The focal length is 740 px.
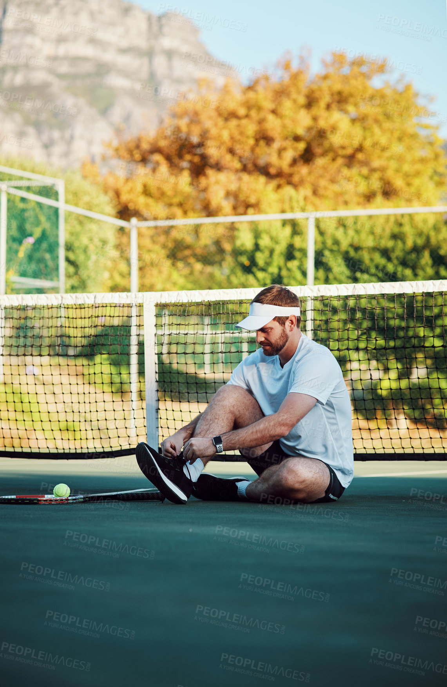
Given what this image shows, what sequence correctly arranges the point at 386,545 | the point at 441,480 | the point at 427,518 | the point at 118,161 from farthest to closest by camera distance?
the point at 118,161, the point at 441,480, the point at 427,518, the point at 386,545

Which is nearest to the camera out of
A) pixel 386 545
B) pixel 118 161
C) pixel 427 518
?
pixel 386 545

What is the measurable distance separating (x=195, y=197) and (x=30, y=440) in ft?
57.6

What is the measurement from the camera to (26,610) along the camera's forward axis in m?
1.92

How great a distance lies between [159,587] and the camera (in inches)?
82.4

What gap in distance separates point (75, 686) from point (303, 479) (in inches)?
84.0

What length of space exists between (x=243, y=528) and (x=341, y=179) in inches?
893

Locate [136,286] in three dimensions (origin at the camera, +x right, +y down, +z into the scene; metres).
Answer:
(-1.43, -0.94, 12.17)

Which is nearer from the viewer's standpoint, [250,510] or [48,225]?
[250,510]

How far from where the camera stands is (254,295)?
5.70 metres

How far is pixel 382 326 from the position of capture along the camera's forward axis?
10.5m

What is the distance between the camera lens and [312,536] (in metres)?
2.77

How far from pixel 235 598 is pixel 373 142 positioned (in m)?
24.2

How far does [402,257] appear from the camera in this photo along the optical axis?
12617 millimetres

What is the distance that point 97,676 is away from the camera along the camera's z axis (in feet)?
5.19

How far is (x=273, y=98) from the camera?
2583 cm

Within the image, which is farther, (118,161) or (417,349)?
(118,161)

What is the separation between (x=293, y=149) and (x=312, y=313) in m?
18.4

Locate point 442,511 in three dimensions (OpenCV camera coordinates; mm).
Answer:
(1050, 805, 3564)

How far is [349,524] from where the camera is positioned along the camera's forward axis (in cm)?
306

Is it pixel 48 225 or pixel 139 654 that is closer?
pixel 139 654

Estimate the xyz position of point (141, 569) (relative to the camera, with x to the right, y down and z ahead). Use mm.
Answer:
(-249, 689, 2266)

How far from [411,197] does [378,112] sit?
130 inches
